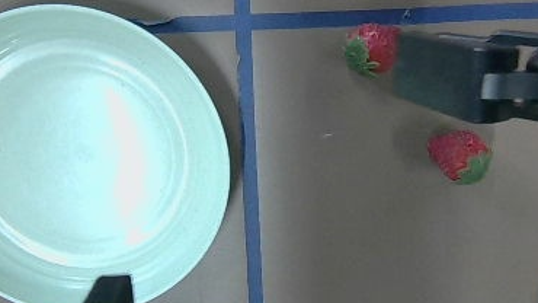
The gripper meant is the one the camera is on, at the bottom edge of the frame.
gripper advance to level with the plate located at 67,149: 266 mm
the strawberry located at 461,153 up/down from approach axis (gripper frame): down 29 mm
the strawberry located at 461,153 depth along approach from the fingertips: 248 mm
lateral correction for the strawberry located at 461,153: right 87 mm
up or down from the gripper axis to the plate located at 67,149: down
